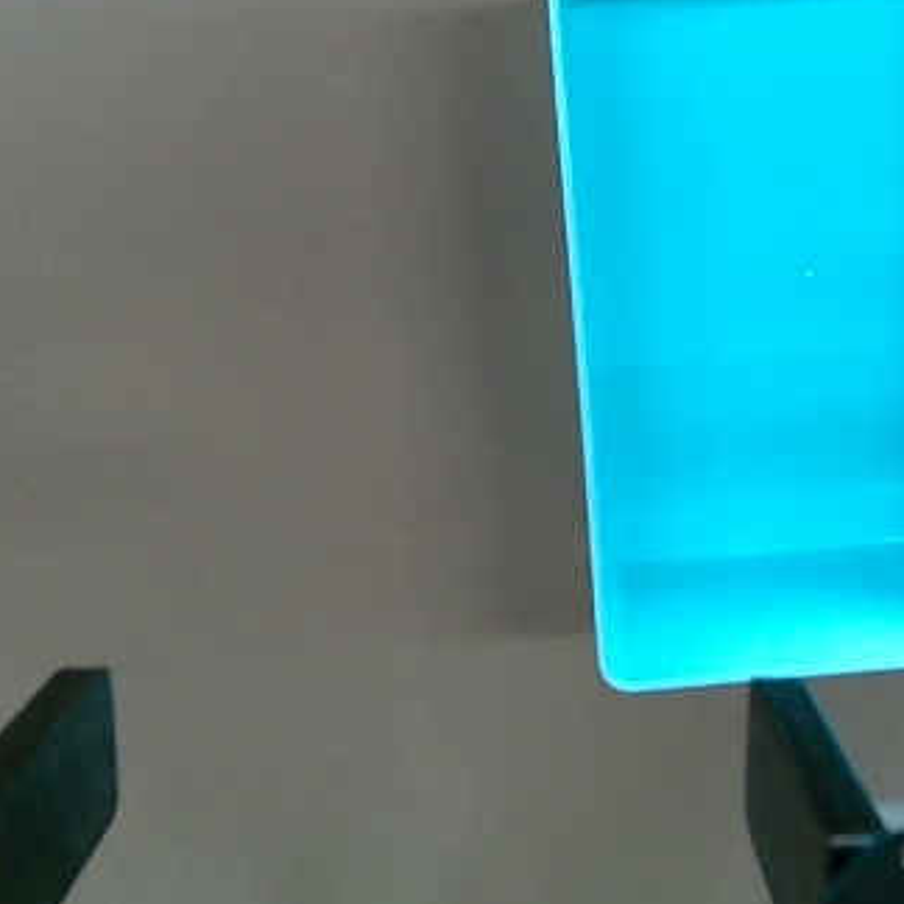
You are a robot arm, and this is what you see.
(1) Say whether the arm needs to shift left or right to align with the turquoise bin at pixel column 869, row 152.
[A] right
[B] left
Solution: A
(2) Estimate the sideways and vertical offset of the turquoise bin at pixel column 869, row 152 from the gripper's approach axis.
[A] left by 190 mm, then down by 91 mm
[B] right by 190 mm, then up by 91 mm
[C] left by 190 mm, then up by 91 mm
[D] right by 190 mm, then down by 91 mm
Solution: B
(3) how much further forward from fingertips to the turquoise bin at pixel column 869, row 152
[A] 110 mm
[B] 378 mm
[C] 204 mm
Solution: B
